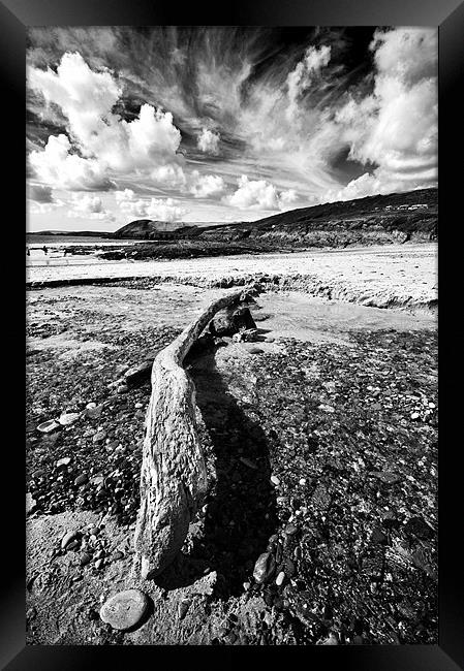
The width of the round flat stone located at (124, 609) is 3.5 inches.
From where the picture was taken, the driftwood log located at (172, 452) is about 41.5 inches away.
